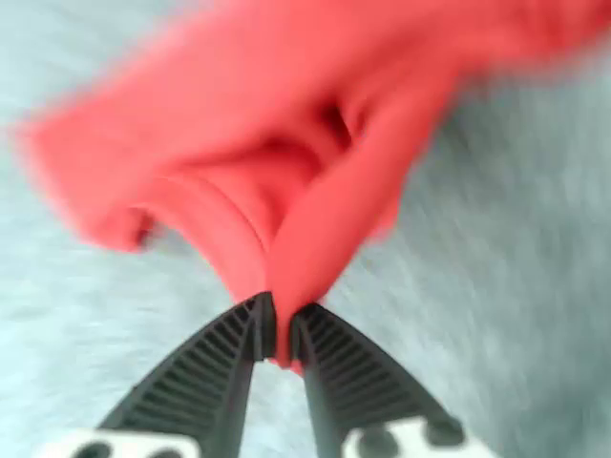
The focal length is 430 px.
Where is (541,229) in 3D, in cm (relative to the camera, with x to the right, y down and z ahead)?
(11.5, 0.0, 20.8)

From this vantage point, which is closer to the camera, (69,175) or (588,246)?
(588,246)

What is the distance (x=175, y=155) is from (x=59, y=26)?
0.338 ft

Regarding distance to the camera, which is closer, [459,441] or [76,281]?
[459,441]

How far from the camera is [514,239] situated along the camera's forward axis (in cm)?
21.1

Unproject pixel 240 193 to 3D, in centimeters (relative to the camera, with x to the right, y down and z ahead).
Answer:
(-3.0, -1.8, 20.6)

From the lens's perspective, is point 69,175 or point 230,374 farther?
point 69,175

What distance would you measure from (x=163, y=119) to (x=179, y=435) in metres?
0.174

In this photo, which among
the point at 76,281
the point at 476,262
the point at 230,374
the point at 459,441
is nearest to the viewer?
the point at 459,441

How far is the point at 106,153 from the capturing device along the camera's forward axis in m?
0.226

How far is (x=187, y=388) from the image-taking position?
0.090 m

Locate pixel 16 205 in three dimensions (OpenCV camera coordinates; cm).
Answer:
(-17.6, -1.5, 26.5)

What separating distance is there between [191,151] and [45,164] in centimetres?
9.5

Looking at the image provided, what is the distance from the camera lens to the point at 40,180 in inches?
10.16

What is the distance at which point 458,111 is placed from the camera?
0.675 feet

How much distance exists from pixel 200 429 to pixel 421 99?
0.139 metres

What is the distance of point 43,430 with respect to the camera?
0.289 meters

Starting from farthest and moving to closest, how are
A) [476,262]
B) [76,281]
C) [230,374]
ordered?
[76,281], [476,262], [230,374]

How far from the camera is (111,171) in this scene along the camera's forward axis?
0.226m

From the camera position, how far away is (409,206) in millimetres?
218

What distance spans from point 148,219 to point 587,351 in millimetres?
233

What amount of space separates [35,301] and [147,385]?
0.230 meters

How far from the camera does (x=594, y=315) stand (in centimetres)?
21.0
